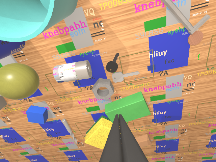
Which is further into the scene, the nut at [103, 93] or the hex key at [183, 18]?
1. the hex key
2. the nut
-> 2
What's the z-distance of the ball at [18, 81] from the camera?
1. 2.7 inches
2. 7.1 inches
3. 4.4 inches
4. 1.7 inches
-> 2
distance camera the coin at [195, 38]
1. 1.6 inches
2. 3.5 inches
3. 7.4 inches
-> 3
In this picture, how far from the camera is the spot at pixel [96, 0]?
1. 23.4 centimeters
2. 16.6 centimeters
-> 2
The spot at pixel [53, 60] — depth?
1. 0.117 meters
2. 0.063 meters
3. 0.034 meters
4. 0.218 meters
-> 4
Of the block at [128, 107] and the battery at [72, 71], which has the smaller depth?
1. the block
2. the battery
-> 2
